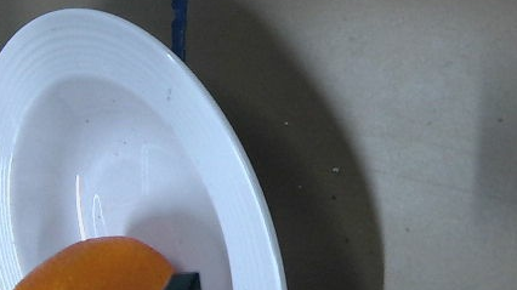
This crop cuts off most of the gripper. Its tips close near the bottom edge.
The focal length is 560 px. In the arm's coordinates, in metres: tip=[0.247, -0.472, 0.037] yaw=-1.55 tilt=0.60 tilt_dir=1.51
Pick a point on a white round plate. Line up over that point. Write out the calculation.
White round plate: pixel (101, 138)
Spot straight below the gripper: (433, 236)
Offset right in the picture ~ -0.177 m
Offset up in the picture ~ 0.023 m
Picture right, in the arm's axes = (cos(yaw), sin(yaw)) = (cos(-1.55), sin(-1.55)) = (0.021, -1.000)
Picture up, in the arm's axes = (-sin(yaw), cos(yaw)) = (1.000, 0.021)
Move = offset right * picture right + offset up * picture up = -0.177 * (0.021, -1.000) + 0.023 * (1.000, 0.021) = (0.019, 0.177) m
New position = tip + move = (0.247, -0.472) + (0.019, 0.177) = (0.266, -0.295) m
Length of the move = sqrt(0.019**2 + 0.177**2) = 0.178 m
Already lined up (within 0.02 m)? 0.178 >= 0.02, so no
